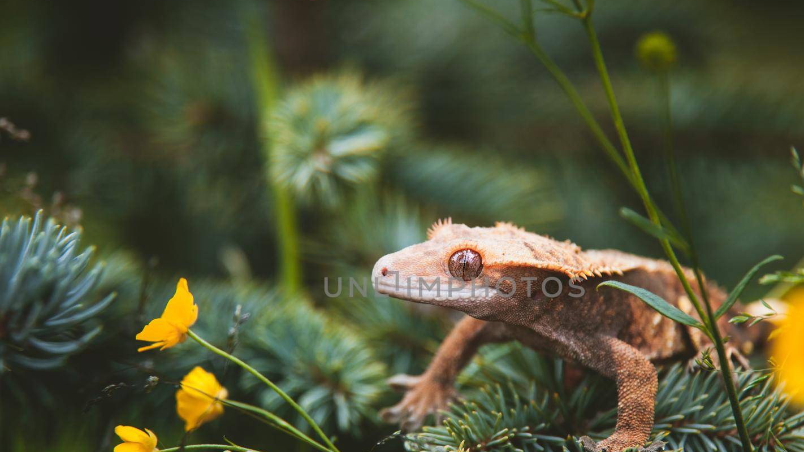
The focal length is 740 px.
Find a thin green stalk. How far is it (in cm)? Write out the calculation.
Pixel: (280, 194)
Edges: (253, 17), (294, 291)
Size in pixels = √((294 - 253)² + (291 - 17)²) = 277 px
True size ≈ 6.0 cm
Distance = focal length · true size / size in pixels = 740 · 6.0 / 277 = 16.0 cm
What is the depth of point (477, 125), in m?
0.193
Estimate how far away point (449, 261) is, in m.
0.110
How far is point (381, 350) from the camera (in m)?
0.144
